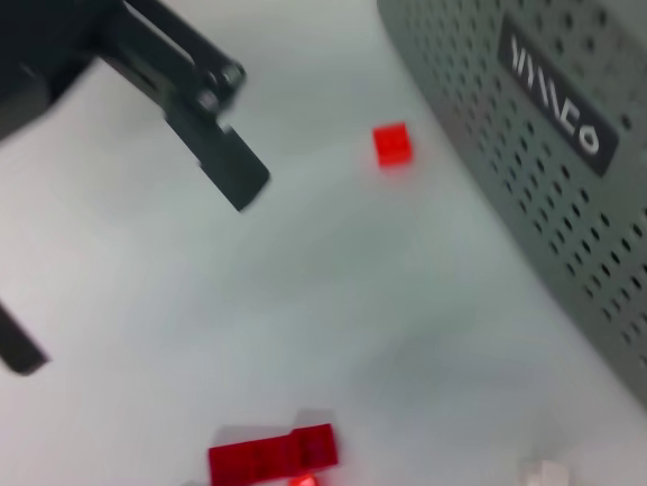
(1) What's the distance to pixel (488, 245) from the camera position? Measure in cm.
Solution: 28.8
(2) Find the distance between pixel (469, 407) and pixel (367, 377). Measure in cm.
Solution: 4.1
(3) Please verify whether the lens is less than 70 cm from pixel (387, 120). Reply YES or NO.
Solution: YES
